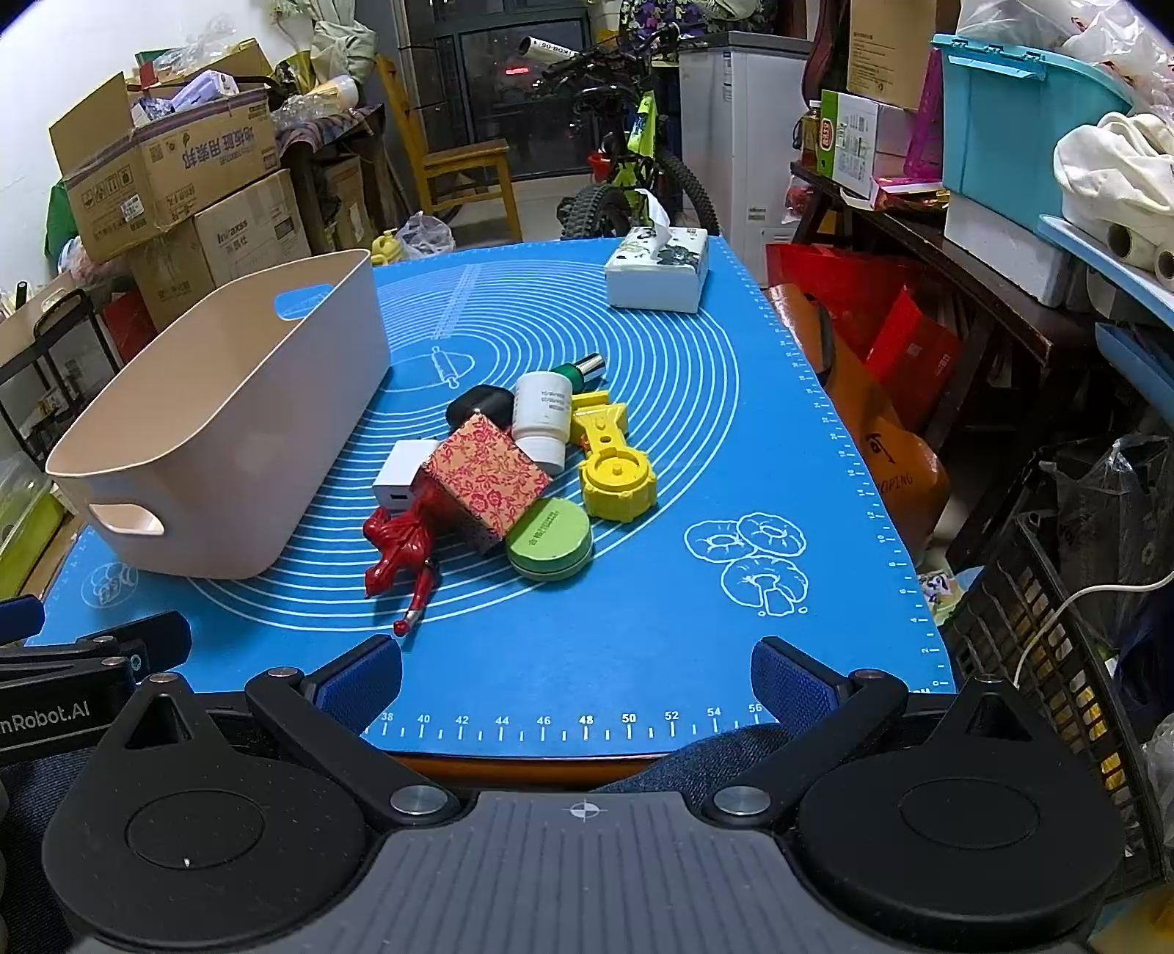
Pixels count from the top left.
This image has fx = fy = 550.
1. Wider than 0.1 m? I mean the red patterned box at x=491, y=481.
no
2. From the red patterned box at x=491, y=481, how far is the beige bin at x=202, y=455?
approx. 0.164 m
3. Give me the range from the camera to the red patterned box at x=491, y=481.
approx. 0.297 m
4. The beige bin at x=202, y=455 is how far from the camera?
approx. 0.241 m
